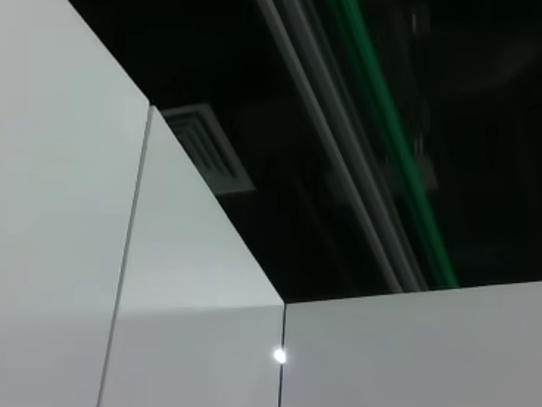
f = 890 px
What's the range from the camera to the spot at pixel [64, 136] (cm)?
~67.7 cm
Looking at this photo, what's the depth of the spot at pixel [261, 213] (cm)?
~314.7 cm
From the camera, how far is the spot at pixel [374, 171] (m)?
~2.846 m
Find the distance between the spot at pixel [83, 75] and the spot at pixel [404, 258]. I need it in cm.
~255.7 cm
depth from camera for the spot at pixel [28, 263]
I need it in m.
~0.600 m
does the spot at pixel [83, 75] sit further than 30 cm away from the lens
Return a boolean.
true
